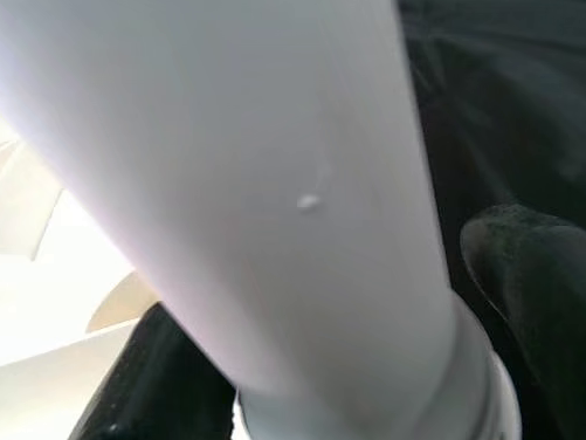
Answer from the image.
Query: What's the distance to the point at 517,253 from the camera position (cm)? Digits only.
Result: 7.5
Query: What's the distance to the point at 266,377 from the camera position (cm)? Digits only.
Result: 6.2
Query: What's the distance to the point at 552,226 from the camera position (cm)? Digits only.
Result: 7.6
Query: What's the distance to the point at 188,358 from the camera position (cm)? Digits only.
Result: 6.9
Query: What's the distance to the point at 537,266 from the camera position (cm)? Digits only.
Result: 7.0
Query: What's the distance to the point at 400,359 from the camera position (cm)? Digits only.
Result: 6.2
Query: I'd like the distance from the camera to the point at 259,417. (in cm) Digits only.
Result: 7.0
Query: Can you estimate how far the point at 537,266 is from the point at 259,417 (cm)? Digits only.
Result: 4.8
